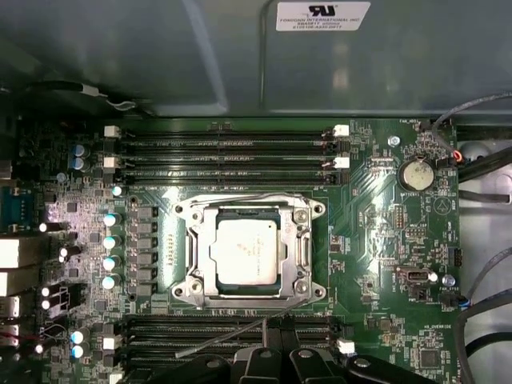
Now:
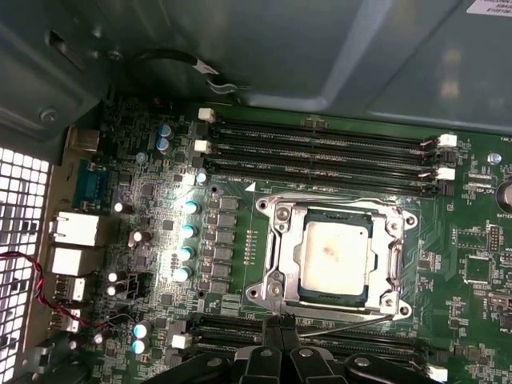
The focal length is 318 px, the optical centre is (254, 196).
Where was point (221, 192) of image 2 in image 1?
[140, 201]
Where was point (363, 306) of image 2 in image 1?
[278, 292]
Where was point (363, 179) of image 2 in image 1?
[270, 175]
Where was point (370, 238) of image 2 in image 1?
[278, 229]
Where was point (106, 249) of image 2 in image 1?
[40, 266]
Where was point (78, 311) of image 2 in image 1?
[16, 326]
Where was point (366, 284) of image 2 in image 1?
[278, 273]
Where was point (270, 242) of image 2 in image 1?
[188, 243]
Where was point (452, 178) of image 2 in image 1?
[347, 166]
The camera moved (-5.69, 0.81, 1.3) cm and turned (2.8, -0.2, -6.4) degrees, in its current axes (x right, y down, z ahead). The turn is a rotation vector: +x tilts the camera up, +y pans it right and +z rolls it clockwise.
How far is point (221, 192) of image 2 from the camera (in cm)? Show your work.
In image 1: (140, 201)
Lens distortion: small
Without the rotation = (140, 201) rotated by (-2.8, 0.2, 6.4) degrees = (140, 204)
Shift in x = 140 - 221 = -81 px
Pixels from centre = 140 - 254 = -114 px
Depth = (focal length * move right - pixels from centre * move ahead) / shift = (318 * (-5.69) - (-114) * 1.3) / (-81) = (-1809.42 - (-148.2)) / (-81) = -1661.22 / (-81) = 20.5 cm
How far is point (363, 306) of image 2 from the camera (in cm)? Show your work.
In image 1: (278, 292)
Lens distortion: small
Without the rotation = (278, 292) rotated by (-2.8, 0.2, 6.4) degrees = (268, 311)
Shift in x = 268 - 363 = -95 px
Pixels from centre = 268 - 254 = 14 px
Depth = (focal length * move right - pixels from centre * move ahead) / shift = (318 * (-5.69) - 14 * 1.3) / (-95) = (-1809.42 - 18.2) / (-95) = -1827.62 / (-95) = 19.2 cm
